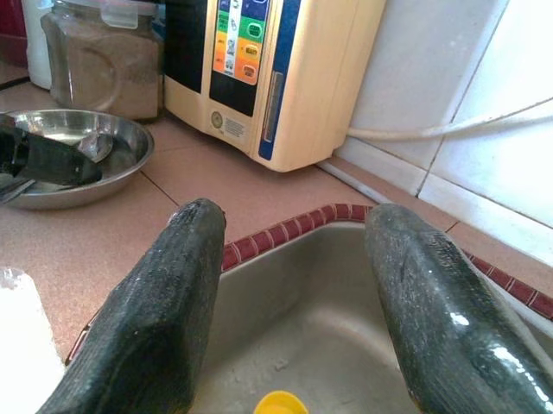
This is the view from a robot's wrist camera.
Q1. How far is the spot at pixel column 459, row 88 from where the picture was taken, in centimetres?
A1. I'd say 37.9 centimetres.

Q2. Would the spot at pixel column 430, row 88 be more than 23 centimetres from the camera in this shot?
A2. yes

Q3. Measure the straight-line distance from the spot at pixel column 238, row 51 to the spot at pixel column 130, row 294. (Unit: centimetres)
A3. Roughly 34.5 centimetres in a straight line.

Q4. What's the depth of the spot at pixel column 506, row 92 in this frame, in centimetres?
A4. Close to 34.9 centimetres.

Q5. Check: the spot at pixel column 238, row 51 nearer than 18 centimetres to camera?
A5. no

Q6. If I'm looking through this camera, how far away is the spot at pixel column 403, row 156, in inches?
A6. 17.3 inches.

